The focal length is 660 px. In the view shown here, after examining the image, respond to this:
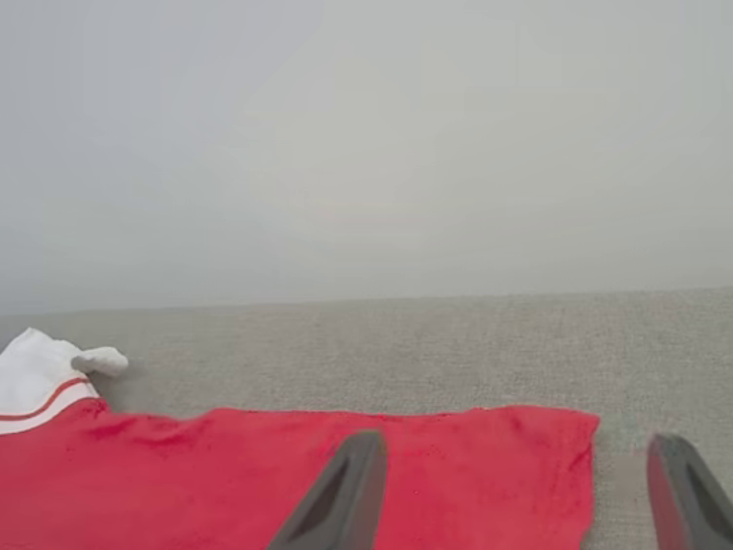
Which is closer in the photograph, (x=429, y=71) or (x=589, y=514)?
(x=589, y=514)

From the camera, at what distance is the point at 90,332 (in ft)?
1.631

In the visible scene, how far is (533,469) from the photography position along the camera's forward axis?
27.8cm

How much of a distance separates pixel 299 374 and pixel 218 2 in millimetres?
303

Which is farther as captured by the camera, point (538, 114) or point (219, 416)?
point (538, 114)

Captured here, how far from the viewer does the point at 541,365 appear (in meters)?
0.346

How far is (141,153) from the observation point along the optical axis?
24.74 inches

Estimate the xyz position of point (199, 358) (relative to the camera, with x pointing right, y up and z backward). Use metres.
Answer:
(-0.098, -0.052, -0.428)

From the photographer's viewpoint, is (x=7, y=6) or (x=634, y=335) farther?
(x=7, y=6)

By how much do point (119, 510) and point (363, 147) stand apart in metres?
0.338

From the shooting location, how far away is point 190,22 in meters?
0.551

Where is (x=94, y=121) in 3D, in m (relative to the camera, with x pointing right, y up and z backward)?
(-0.221, 0.126, -0.624)

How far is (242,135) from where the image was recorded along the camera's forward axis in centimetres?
59.1

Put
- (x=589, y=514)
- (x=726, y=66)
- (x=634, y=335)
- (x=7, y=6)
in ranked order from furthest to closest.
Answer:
1. (x=7, y=6)
2. (x=726, y=66)
3. (x=634, y=335)
4. (x=589, y=514)

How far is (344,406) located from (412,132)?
0.270m

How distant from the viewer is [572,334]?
36.4 cm

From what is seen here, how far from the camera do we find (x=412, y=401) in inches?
13.52

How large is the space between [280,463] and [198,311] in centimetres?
19.0

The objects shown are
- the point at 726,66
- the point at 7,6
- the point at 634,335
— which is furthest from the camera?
the point at 7,6

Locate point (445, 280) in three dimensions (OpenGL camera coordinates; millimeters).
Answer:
(73, -6, -607)

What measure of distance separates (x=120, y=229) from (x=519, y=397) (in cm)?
47.3

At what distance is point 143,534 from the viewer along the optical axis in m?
0.311

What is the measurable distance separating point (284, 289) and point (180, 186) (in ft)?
0.415
